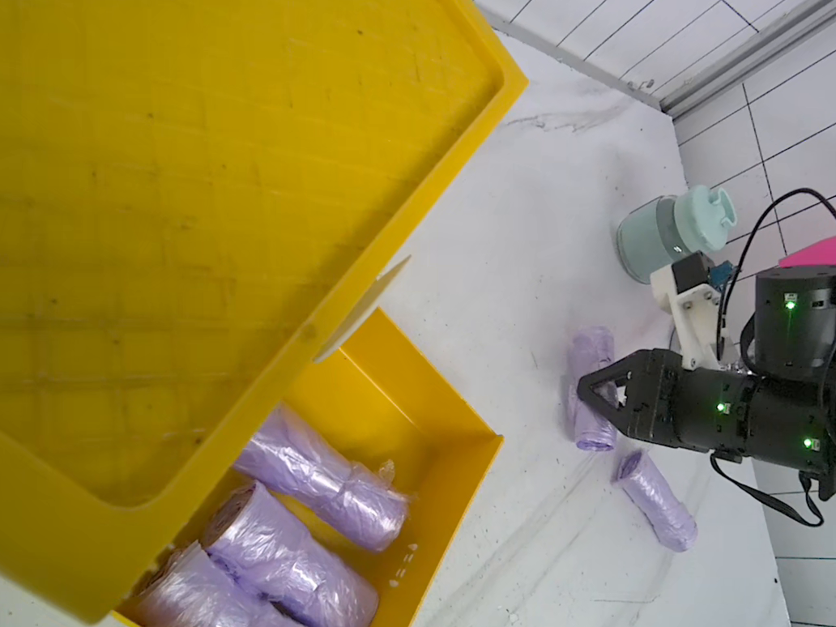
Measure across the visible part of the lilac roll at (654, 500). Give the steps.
True span ≈ 10.5 cm
Edge pixels: (624, 457), (689, 548)
Span in the image = sqrt((689 - 624)^2 + (548 - 457)^2) = 112 px
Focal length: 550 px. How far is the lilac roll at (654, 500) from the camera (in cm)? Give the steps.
Depth = focal length * true span / span in the image = 550 * 10.5 / 112 = 51.6 cm
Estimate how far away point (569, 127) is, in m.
0.602
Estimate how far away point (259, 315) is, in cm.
11.5
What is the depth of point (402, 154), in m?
0.150
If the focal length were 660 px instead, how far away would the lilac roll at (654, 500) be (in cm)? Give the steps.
Depth = focal length * true span / span in the image = 660 * 10.5 / 112 = 61.9 cm
